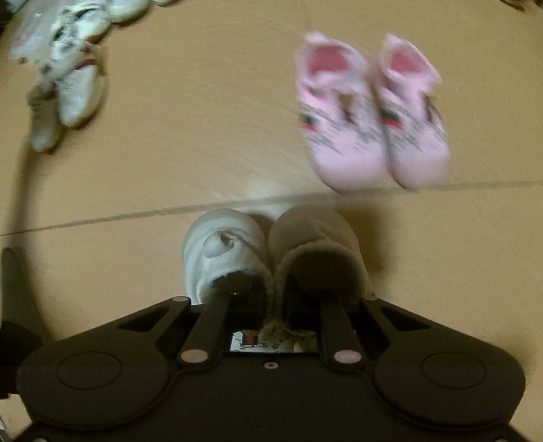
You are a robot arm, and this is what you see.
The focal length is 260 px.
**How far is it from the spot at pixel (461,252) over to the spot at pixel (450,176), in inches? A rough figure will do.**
3 inches

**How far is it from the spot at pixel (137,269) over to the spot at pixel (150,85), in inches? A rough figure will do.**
8 inches

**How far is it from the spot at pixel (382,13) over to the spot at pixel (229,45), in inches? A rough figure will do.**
7 inches

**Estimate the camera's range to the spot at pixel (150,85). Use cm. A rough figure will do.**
24 centimeters

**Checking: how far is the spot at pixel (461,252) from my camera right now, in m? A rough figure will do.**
0.18 meters

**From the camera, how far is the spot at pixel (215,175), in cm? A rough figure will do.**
22 centimeters

